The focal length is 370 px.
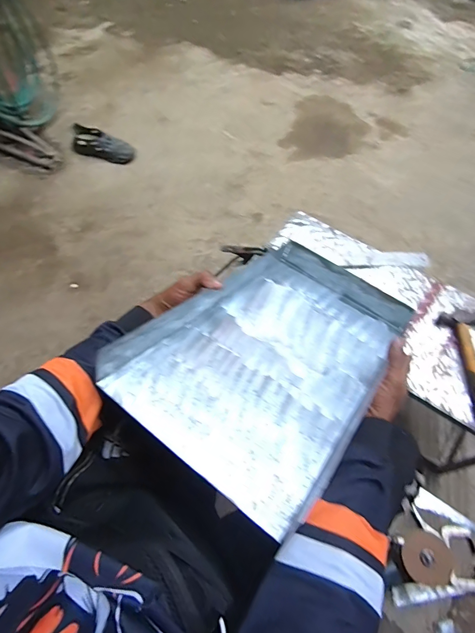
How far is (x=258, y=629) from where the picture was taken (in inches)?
12.79

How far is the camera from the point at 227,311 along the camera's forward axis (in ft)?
1.937

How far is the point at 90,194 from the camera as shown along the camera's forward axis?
4.801 ft

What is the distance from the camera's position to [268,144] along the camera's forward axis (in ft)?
5.222

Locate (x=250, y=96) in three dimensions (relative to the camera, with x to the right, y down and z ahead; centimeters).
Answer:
(6.2, -106.3, 179.3)

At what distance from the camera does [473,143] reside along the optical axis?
5.204ft

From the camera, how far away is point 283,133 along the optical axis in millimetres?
1631

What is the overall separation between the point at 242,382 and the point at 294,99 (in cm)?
173.8

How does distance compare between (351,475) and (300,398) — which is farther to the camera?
(300,398)

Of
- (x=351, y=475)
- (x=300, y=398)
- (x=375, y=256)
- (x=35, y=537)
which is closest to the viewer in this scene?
(x=35, y=537)

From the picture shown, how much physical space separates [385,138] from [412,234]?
53.0 centimetres

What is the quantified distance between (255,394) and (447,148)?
1607 mm

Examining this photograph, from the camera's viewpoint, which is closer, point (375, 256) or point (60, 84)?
point (375, 256)

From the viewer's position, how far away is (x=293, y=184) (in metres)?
1.487

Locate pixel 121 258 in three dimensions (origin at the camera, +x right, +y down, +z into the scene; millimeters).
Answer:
(-417, -207, 1330)

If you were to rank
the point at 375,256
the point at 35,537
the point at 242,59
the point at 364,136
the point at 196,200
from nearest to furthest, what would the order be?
the point at 35,537, the point at 375,256, the point at 196,200, the point at 364,136, the point at 242,59

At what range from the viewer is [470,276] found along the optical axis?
4.138ft

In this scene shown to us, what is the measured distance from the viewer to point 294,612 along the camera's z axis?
1.059 ft

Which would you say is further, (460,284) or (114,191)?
(114,191)

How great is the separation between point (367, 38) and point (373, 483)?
94.28 inches

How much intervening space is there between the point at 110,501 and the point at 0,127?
1739 mm

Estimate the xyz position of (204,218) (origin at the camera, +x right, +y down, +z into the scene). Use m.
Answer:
(-0.124, -0.368, 1.389)

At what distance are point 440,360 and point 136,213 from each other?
1.145 m
